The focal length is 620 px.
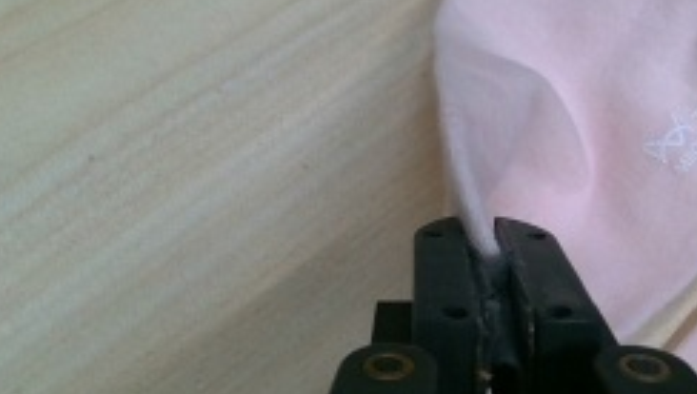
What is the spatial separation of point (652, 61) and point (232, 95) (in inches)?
3.38

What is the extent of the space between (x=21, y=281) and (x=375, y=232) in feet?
0.210

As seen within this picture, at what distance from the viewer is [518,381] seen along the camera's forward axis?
7.7 cm

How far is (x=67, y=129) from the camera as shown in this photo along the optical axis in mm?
126

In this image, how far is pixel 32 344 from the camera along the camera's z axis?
0.372ft

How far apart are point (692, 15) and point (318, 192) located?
8.5 centimetres

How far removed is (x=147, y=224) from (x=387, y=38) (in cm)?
6.3

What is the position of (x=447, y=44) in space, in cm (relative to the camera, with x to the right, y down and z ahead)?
(2.1, -3.2, 13.1)

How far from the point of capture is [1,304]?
0.378 feet

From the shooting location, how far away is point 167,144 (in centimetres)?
12.7

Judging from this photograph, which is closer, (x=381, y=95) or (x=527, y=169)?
(x=527, y=169)

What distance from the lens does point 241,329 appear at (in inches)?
4.61

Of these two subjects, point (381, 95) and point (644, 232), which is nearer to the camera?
point (644, 232)

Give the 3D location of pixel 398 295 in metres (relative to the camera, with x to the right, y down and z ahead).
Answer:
(0.010, 0.019, 0.121)

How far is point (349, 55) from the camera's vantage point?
136 mm

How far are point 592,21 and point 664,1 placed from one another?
0.016 metres

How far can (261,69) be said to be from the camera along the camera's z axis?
0.437ft

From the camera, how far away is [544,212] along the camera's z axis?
0.367 ft

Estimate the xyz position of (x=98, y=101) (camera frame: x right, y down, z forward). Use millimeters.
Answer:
(-48, -18, 128)

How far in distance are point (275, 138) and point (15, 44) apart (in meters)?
0.052
